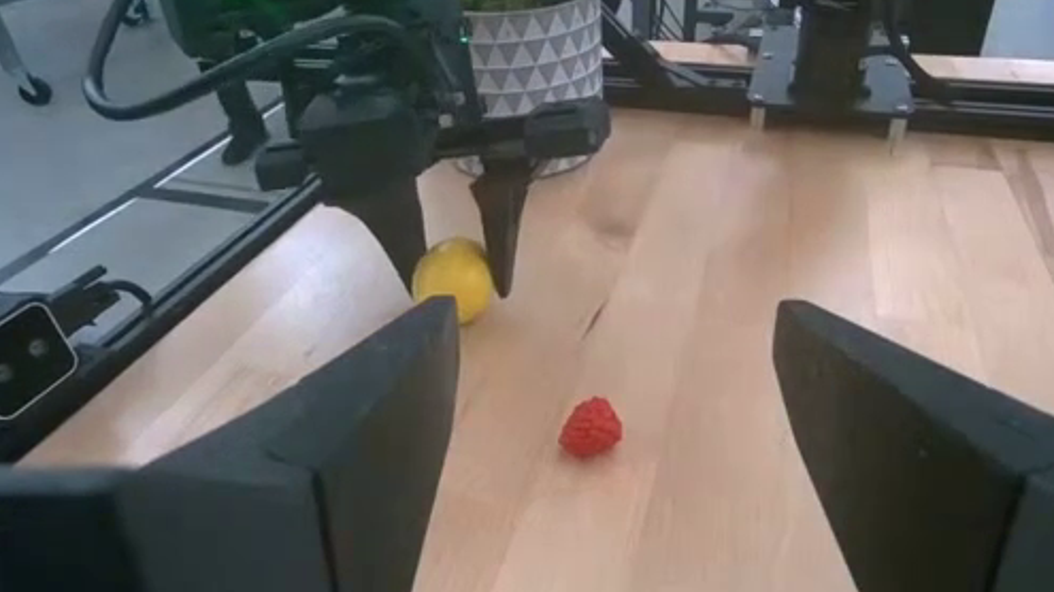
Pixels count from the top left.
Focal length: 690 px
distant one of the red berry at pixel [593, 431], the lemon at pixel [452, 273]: The lemon
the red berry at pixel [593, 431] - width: 2.7 centimeters
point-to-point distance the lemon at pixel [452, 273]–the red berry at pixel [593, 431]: 11.7 centimeters
